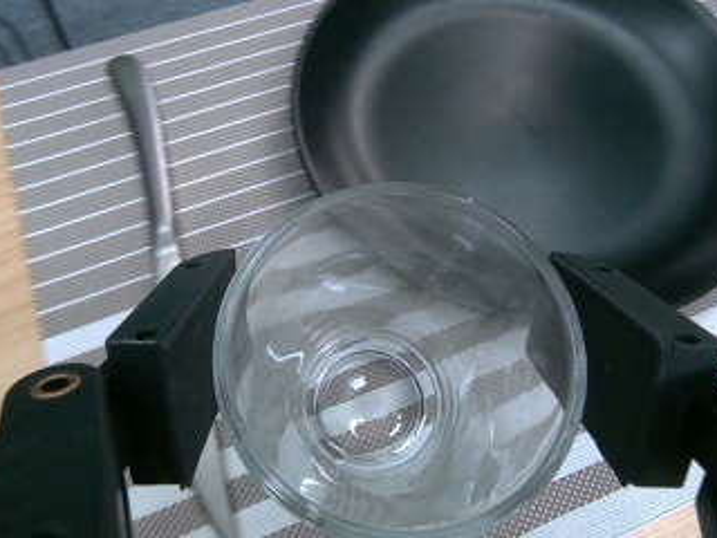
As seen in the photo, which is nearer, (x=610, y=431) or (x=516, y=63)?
(x=610, y=431)

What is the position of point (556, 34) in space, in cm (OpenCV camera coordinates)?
(10.0, -11.9, 24.8)

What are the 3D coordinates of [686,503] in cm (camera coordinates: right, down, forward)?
(12.2, 8.8, 18.3)

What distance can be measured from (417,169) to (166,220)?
114 millimetres

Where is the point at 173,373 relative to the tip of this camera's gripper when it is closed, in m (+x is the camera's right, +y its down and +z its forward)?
(-0.034, 0.008, -0.041)

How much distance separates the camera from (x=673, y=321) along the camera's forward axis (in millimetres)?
77

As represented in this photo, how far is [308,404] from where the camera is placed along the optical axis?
177 mm

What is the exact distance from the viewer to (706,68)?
233 mm

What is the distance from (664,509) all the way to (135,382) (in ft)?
0.649

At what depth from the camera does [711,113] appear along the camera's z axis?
0.748ft

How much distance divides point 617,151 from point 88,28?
46.05 inches

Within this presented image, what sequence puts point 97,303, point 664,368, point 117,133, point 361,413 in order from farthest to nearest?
point 117,133 → point 97,303 → point 361,413 → point 664,368

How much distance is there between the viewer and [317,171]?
20.2 centimetres

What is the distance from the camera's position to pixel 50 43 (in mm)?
1026

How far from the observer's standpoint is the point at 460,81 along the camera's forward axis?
237mm

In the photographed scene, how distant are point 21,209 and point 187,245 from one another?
8.0 centimetres

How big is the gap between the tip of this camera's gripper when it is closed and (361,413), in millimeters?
80

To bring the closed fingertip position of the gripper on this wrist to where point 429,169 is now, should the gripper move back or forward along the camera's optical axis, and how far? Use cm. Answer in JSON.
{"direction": "forward", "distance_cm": 10.7}

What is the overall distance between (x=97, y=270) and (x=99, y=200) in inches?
1.35

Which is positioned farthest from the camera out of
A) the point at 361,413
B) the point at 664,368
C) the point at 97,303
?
the point at 97,303

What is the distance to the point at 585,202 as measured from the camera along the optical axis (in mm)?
218

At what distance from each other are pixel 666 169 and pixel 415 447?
0.170 metres

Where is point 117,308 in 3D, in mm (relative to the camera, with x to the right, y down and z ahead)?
(-101, 17, 201)

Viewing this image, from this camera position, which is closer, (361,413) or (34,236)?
(361,413)

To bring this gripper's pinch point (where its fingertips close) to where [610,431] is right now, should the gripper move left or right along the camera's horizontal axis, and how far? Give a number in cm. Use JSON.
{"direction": "right", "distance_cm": 3.7}

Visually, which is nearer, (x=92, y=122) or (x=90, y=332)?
(x=90, y=332)

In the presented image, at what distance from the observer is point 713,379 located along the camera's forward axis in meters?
0.072
